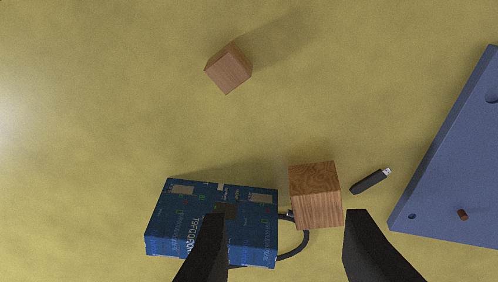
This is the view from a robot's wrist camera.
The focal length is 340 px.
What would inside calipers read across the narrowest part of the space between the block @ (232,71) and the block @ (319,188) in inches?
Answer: 4 inches
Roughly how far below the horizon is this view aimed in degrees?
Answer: 57°
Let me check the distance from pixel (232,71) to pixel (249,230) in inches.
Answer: 6 inches
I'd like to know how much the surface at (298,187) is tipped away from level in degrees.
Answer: 90°
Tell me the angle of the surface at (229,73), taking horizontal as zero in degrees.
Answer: 0°
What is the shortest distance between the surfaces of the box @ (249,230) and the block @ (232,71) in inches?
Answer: 5 inches
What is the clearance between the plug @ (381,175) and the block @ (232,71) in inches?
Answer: 7 inches
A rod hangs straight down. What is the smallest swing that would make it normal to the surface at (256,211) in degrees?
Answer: 90°
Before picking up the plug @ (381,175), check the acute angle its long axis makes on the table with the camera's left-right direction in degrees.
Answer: 45°
